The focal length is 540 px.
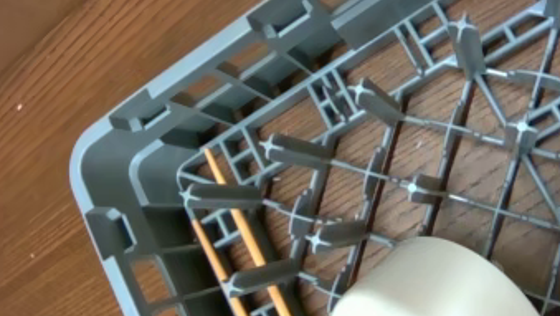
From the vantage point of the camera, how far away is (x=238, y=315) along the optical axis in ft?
1.120

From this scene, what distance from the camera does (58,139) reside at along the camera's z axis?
44.7 centimetres

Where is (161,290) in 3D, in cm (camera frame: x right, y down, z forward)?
(-7.4, 8.3, 33.5)

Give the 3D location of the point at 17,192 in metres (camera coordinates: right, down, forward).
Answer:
(-0.219, 0.030, 0.461)

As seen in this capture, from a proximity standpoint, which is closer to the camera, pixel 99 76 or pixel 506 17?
pixel 506 17

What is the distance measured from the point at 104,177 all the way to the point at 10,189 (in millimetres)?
195

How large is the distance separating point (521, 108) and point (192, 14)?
0.779 ft

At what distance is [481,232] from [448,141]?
0.185 feet

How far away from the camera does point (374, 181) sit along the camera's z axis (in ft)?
1.078

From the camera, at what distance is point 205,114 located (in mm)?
331

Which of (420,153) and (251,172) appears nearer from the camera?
(420,153)

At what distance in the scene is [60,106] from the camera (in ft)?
1.470

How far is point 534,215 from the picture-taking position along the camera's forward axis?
0.945 feet

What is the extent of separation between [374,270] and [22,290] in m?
0.334

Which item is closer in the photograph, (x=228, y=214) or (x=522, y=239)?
(x=522, y=239)

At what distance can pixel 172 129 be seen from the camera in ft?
1.092

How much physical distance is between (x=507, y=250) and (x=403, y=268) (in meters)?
0.097

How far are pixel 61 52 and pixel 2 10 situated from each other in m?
0.050

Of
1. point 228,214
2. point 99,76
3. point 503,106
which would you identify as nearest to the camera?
point 503,106

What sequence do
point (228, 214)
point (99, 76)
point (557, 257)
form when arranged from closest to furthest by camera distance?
point (557, 257), point (228, 214), point (99, 76)

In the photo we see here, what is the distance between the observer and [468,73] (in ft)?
0.983

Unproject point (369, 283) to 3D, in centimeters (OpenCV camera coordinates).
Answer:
(4.0, 5.7, 23.6)

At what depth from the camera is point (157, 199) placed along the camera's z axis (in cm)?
35.0
